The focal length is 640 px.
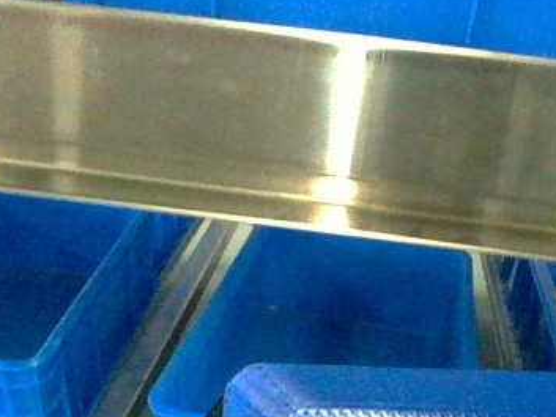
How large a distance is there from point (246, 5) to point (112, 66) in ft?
0.259

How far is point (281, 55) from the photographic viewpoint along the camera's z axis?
28.5 centimetres

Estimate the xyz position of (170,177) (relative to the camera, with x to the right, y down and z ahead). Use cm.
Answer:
(-5.4, -1.5, 33.4)

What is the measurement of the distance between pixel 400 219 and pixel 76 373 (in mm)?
560

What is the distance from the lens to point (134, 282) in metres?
0.953

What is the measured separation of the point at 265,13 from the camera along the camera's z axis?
1.116 feet

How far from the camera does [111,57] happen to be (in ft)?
1.002

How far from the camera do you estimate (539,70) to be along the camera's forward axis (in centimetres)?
26.4

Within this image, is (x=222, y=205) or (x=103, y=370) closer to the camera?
(x=222, y=205)

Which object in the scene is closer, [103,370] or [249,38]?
[249,38]

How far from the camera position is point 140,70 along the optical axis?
0.305 meters

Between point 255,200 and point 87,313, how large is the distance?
0.506 m

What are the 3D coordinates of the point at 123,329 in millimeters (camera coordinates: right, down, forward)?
(-215, 172, 916)

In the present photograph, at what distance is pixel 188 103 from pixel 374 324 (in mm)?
723

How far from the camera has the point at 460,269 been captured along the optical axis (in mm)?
881

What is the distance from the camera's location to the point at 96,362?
2.714 feet

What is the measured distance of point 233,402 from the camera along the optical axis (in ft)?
0.219

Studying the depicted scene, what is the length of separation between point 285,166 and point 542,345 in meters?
0.645

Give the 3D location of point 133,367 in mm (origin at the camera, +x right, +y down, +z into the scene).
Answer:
(-196, 219, 885)

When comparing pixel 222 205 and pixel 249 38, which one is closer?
pixel 249 38

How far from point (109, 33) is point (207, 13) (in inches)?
2.49

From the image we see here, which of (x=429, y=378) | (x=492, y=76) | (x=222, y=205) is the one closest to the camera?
(x=429, y=378)

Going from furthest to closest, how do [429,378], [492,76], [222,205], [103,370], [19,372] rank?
[103,370] > [19,372] > [222,205] > [492,76] > [429,378]
